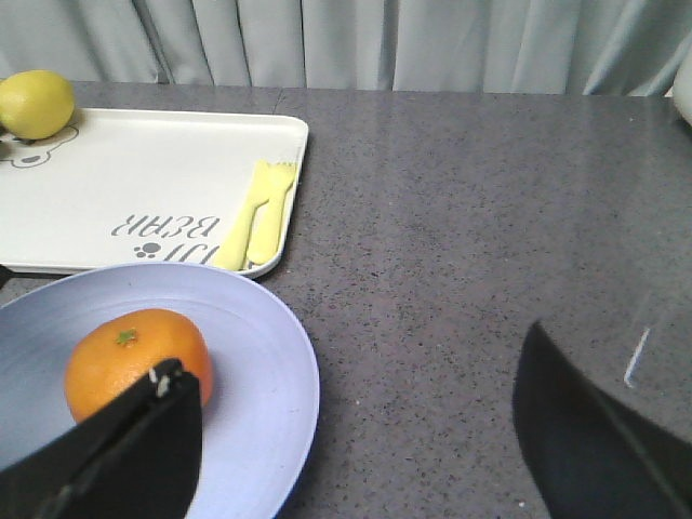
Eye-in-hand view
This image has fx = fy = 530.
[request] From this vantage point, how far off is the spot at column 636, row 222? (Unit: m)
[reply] The image puts the spot at column 636, row 222 at a depth of 0.457 m.
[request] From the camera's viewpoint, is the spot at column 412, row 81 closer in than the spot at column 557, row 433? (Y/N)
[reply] N
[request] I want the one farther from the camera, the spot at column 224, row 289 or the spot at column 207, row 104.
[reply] Checking the spot at column 224, row 289 against the spot at column 207, row 104, the farther from the camera turns out to be the spot at column 207, row 104.
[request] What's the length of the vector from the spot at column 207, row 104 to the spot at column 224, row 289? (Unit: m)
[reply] The spot at column 207, row 104 and the spot at column 224, row 289 are 0.355 m apart.
